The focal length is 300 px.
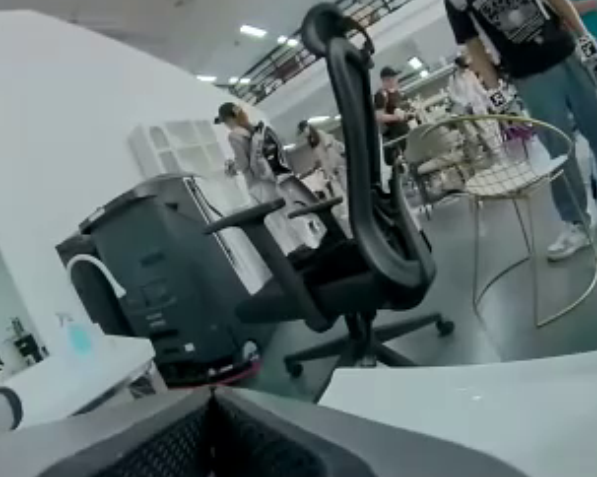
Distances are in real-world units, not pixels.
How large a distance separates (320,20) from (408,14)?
14.955ft

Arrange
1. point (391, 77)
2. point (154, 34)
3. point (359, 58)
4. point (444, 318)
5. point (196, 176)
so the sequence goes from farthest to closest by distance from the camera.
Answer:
point (154, 34) > point (391, 77) > point (196, 176) > point (444, 318) > point (359, 58)

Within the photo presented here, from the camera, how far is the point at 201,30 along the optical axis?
4919 mm

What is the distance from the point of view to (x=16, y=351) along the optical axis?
138.9cm

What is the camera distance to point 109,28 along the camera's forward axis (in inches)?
155.20

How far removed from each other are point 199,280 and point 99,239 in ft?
1.81

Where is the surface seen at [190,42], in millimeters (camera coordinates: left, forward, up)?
(1949, 5050, 3955)

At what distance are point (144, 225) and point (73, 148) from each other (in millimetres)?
1282

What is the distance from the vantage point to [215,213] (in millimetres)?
1474

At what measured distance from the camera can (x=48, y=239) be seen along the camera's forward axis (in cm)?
114.8

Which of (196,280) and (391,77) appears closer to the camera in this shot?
(196,280)

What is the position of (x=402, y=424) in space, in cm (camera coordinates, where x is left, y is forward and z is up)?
(-11.6, 28.4, -18.9)

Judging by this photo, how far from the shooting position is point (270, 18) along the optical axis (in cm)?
499.7

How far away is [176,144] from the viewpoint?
2.53m

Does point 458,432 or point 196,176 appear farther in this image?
point 196,176

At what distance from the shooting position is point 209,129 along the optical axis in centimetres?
295.6

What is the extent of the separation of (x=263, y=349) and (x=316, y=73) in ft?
15.99

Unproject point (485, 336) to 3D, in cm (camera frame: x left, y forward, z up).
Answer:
(-67.4, 100.1, -33.1)

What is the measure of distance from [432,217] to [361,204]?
6.976 ft

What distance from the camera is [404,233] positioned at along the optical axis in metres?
0.80

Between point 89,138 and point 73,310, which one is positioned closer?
point 73,310

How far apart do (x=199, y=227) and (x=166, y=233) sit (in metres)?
0.18

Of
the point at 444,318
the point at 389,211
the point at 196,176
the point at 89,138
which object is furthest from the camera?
the point at 89,138
